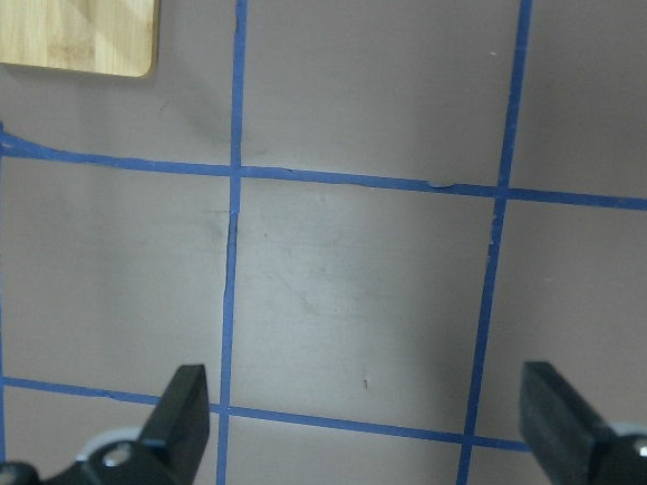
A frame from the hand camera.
measured depth of the spot at (281, 318): 496 mm
the spot at (443, 146) z-depth: 457 mm
range to the spot at (274, 306): 495 mm
lens-to-spot at (335, 268) distance: 484 mm
true distance the spot at (281, 318) to the spot at (443, 146): 217 mm
estimated 3D distance, the spot at (126, 126) to the spot at (274, 306): 215 mm
range to the spot at (383, 122): 459 mm
